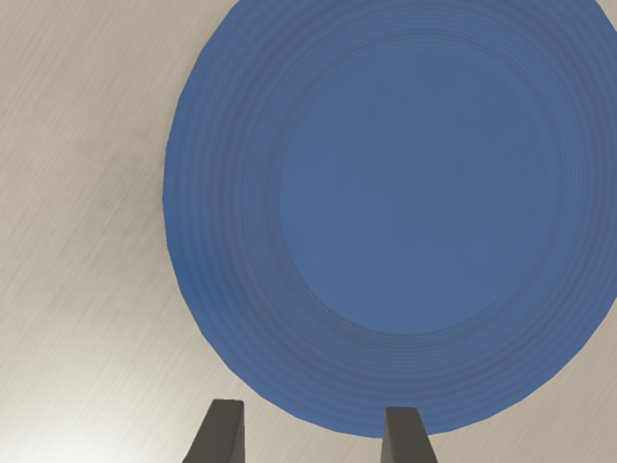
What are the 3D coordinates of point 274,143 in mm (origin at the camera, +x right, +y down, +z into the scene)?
(-14, -37, 220)

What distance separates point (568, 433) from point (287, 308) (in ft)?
0.586

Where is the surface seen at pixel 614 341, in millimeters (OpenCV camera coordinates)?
(165, 59, 282)

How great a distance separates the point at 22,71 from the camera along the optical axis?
0.202 metres

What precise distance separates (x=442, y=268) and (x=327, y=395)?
3.16 inches

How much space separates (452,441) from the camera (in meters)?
0.272

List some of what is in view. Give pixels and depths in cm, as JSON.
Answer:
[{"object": "plate", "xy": [397, 202], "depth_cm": 23.8}]

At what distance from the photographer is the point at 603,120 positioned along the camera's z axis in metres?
0.244

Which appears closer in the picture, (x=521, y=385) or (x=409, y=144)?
(x=409, y=144)

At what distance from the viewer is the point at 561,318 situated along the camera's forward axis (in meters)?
0.259

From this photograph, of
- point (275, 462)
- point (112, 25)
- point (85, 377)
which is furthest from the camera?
point (275, 462)

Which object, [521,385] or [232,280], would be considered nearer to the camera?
[232,280]

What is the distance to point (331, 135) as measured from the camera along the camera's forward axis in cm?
22.7

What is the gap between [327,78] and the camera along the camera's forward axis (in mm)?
221

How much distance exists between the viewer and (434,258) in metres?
0.247

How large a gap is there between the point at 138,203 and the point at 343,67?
0.104 meters

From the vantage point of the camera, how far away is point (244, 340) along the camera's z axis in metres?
0.226

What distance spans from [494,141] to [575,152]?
40 millimetres
